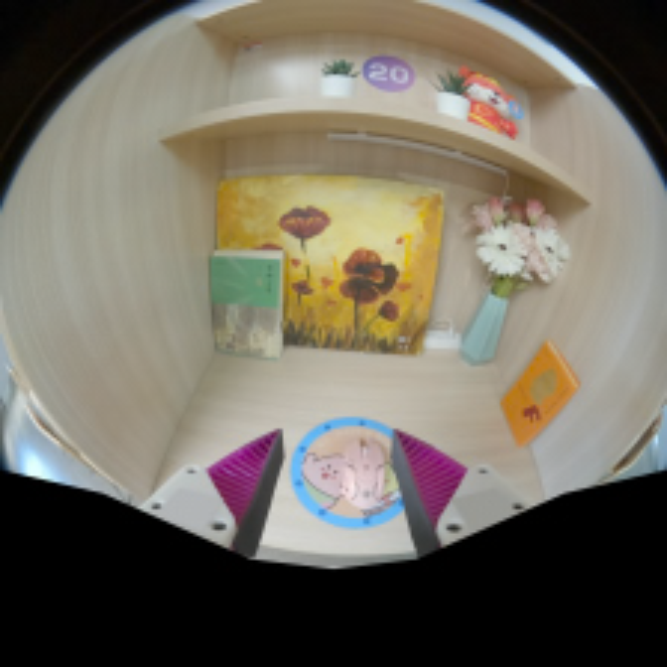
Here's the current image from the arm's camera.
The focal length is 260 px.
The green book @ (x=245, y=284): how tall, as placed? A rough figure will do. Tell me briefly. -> It's 232 mm tall.
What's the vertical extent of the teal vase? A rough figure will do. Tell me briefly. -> It stands 191 mm high.
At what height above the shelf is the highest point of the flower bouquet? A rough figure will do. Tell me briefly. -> It reaches 415 mm.
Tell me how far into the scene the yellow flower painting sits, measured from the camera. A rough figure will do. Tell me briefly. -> I'd estimate 529 mm.
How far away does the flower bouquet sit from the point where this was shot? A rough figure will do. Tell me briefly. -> The camera is 388 mm from the flower bouquet.
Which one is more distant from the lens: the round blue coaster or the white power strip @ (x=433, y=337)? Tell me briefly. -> The white power strip is more distant.
